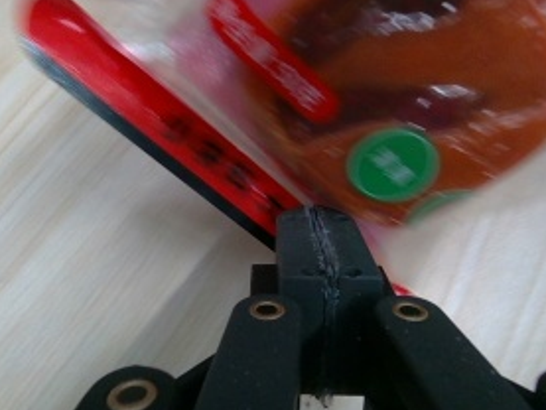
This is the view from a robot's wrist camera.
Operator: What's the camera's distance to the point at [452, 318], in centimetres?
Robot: Looks like 13 cm.
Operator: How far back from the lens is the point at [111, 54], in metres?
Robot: Looks like 0.08 m.
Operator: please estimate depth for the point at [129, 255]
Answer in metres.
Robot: About 0.12 m from the camera.
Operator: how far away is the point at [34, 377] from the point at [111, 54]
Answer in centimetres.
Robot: Roughly 9 cm.
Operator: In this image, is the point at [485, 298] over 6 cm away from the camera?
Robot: yes
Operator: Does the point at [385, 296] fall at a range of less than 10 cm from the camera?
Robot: yes
